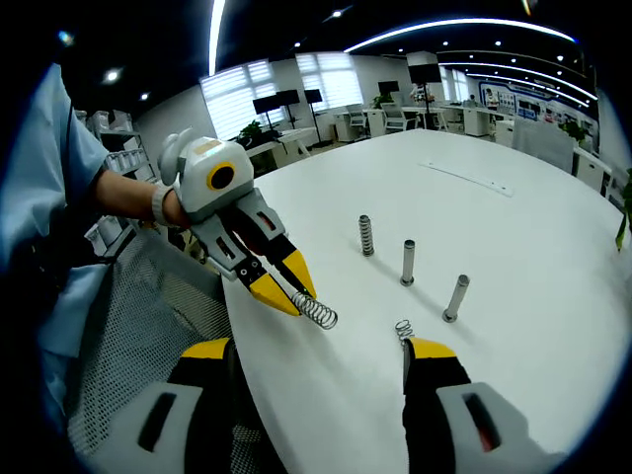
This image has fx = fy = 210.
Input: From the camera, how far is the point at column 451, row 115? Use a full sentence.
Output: From the lens, the point at column 451, row 115 is about 380.0 cm away.
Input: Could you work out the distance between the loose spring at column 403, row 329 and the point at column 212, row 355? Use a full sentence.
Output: The actual distance between the loose spring at column 403, row 329 and the point at column 212, row 355 is close to 17.8 cm.
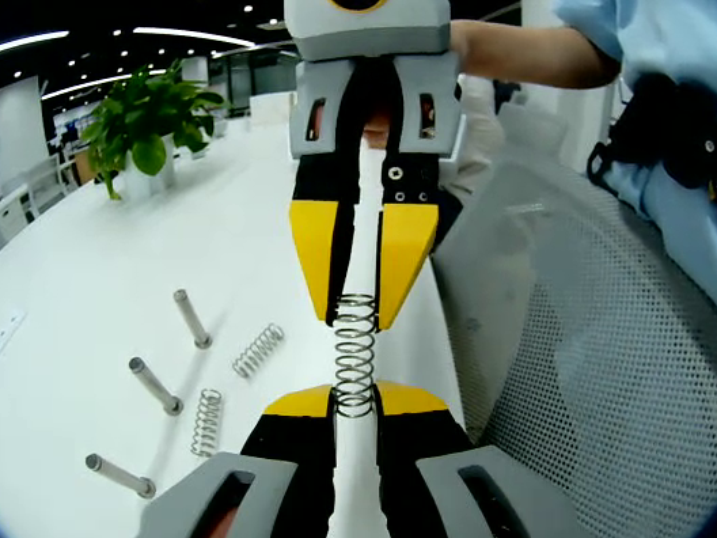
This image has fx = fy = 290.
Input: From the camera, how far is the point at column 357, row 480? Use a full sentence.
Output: From the lens, the point at column 357, row 480 is about 14.6 cm away.
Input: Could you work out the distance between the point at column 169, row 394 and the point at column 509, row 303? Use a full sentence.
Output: The actual distance between the point at column 169, row 394 and the point at column 509, row 303 is close to 28.5 cm.
